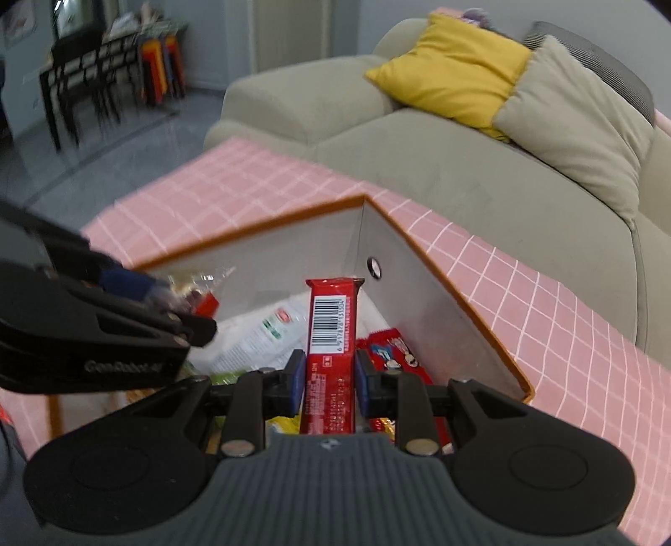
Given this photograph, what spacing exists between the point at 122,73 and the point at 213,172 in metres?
3.366

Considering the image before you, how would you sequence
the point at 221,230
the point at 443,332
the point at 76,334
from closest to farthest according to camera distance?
the point at 76,334 < the point at 443,332 < the point at 221,230

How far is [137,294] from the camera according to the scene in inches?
5.99

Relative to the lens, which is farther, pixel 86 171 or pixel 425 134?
pixel 86 171

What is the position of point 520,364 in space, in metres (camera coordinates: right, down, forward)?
(0.201, 0.085, 0.282)

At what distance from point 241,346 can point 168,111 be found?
226.3 centimetres

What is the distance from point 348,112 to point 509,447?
2.424 feet

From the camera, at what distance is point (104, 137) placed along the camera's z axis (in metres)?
1.600

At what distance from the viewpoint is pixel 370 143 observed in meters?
0.581

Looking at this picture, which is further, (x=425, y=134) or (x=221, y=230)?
(x=425, y=134)

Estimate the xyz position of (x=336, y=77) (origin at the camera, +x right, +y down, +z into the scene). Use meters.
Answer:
(0.015, -0.533, 0.685)

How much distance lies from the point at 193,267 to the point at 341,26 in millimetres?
2777

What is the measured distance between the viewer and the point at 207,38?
5.184 ft

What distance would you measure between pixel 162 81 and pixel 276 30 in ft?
3.064

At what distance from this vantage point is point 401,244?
0.772ft

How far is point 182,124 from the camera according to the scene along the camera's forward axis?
1581mm

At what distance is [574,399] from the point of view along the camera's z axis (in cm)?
25.1

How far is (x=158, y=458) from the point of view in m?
0.048

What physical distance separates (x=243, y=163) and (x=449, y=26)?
0.790 m

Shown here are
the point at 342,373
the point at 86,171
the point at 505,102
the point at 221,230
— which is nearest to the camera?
the point at 342,373

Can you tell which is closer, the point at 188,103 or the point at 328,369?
the point at 328,369

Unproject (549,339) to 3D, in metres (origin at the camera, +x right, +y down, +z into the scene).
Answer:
(0.258, 0.066, 0.302)

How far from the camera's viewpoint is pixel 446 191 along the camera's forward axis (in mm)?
474
